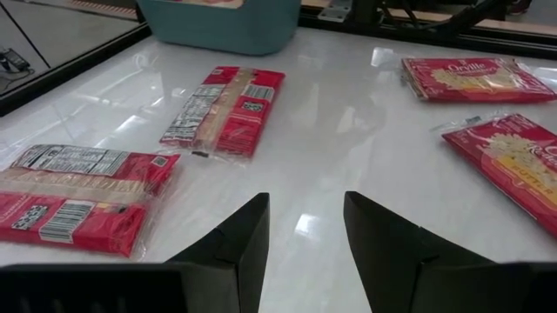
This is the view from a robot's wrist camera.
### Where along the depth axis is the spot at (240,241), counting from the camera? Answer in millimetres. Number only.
67

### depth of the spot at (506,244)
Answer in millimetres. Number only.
213

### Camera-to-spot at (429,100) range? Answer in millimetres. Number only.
351

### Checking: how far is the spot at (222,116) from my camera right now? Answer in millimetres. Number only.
312

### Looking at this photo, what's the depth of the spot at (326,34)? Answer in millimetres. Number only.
508

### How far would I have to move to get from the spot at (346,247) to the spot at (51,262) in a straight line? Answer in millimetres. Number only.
222

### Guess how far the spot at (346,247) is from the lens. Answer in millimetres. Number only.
214

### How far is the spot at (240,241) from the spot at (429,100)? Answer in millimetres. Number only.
357

